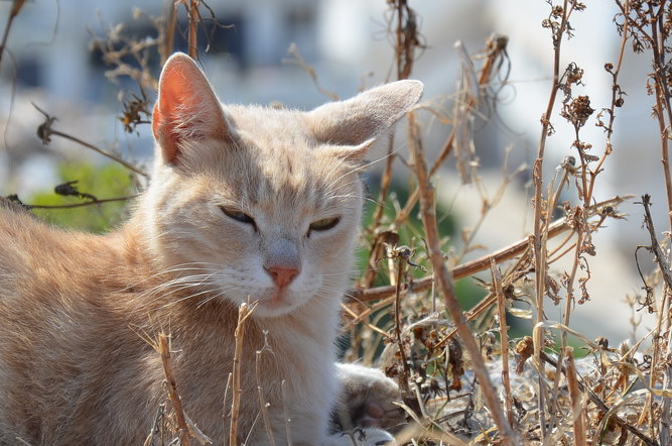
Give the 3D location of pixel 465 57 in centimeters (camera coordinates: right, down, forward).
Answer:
(39, -50, 333)

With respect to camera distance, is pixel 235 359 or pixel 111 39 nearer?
pixel 235 359

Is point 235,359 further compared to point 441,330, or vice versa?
point 441,330

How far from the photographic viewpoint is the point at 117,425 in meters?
2.78

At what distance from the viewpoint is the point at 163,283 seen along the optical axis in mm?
2958

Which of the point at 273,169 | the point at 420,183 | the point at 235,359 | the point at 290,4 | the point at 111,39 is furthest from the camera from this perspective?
the point at 290,4

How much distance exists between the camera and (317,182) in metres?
2.93

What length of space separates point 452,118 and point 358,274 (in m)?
0.60

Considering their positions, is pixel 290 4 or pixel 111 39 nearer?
pixel 111 39

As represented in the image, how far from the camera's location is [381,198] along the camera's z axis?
3836 millimetres

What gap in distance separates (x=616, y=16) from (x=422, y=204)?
110cm

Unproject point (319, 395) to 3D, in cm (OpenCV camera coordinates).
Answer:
(-4, 46, 297)

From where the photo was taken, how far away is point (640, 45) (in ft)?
8.50

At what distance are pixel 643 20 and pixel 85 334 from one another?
1593 mm

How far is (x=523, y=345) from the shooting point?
2776 millimetres

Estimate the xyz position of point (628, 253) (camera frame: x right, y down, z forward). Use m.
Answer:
(4.65, 0.49, 17.97)

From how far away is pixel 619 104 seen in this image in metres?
2.47

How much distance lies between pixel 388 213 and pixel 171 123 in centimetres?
187

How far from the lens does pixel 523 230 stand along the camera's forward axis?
3.40 m

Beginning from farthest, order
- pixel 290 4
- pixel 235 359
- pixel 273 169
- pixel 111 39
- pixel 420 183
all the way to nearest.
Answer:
1. pixel 290 4
2. pixel 111 39
3. pixel 273 169
4. pixel 235 359
5. pixel 420 183

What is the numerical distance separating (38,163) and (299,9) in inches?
669

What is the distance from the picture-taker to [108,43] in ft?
12.0

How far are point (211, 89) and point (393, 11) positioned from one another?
1094 millimetres
